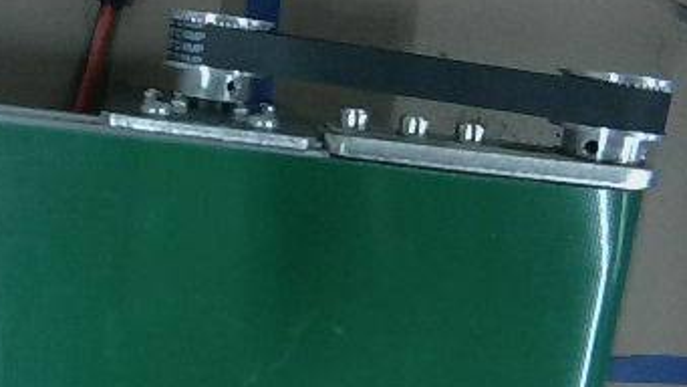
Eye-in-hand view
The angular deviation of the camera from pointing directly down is 15 deg.
